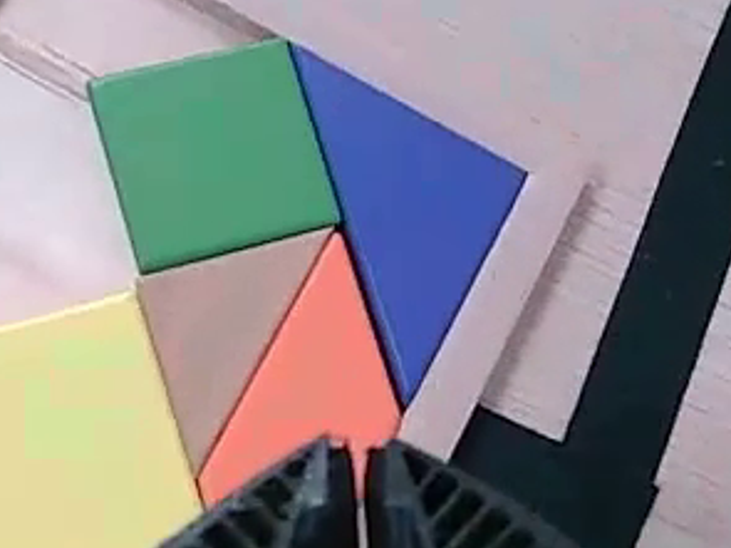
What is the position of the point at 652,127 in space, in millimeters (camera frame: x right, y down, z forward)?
(56, -29, 218)

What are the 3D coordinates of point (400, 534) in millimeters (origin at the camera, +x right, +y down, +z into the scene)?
(4, 27, 117)

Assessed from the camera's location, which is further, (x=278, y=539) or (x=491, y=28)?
(x=491, y=28)

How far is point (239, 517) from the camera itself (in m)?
0.12

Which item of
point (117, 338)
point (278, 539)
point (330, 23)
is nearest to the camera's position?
point (278, 539)

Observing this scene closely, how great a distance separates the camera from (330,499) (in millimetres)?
121

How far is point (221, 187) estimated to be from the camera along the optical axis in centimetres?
19.7

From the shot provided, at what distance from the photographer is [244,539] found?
111mm

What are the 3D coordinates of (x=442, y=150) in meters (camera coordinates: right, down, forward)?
(0.014, -0.022, 0.204)

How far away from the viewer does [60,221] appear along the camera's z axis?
0.20 metres

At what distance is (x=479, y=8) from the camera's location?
8.65 inches

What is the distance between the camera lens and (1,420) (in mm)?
183

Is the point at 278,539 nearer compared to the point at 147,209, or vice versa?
the point at 278,539

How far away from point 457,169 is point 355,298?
31 millimetres

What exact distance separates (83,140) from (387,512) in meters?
0.11

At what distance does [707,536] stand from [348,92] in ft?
0.34

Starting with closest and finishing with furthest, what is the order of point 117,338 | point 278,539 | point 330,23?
point 278,539
point 117,338
point 330,23

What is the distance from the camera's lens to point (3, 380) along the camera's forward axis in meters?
0.18

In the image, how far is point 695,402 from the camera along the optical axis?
0.671 feet

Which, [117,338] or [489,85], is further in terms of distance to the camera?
[489,85]

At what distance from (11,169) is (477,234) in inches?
3.20

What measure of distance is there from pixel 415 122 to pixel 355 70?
0.048ft

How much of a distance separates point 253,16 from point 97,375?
71 millimetres
